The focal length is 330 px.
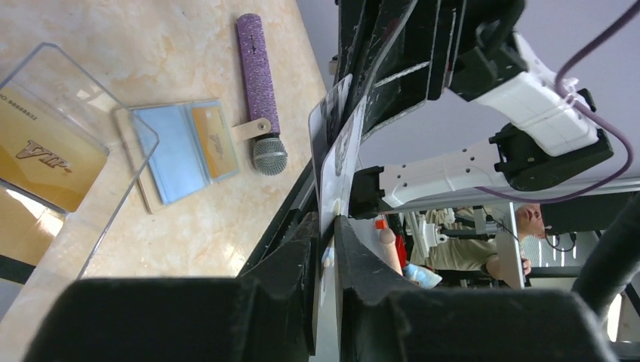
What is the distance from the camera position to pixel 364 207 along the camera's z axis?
590 mm

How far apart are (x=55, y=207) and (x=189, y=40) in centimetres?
25.0

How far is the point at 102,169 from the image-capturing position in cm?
27.5

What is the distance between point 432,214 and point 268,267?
162.9cm

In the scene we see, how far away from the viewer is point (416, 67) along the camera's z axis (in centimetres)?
17.7

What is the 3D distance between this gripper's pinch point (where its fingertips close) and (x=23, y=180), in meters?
0.224

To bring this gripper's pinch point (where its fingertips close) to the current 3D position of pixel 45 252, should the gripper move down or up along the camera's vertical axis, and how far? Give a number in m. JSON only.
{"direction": "down", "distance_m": 0.032}

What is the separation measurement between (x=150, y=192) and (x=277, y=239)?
23.5 centimetres

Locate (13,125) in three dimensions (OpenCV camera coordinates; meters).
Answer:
(-0.221, -0.039, 0.228)

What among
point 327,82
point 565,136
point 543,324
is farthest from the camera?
point 327,82

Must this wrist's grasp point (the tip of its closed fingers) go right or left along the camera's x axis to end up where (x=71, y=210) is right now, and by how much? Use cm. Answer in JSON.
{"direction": "left", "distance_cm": 19.5}

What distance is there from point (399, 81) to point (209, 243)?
11.68 inches

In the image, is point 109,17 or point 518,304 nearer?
point 518,304

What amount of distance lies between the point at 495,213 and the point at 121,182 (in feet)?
3.585

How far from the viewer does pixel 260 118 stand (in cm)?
46.1

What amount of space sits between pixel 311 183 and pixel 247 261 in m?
0.248

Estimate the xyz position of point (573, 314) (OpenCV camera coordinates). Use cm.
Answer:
(2.4, 1.3, 3.1)

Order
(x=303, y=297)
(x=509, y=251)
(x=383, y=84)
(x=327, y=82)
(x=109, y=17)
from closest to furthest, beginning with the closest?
(x=303, y=297) → (x=383, y=84) → (x=109, y=17) → (x=327, y=82) → (x=509, y=251)

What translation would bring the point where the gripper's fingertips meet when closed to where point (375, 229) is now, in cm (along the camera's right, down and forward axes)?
(15.4, 13.1, 85.7)

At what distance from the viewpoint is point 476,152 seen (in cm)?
49.6

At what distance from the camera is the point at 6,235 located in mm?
213

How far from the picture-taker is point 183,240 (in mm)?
352

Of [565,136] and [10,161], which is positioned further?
[565,136]

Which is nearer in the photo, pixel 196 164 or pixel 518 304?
pixel 518 304

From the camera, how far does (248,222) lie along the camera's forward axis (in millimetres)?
459

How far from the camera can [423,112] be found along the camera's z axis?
2.735 feet

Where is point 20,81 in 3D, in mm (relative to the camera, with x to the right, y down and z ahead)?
(-225, -73, 237)
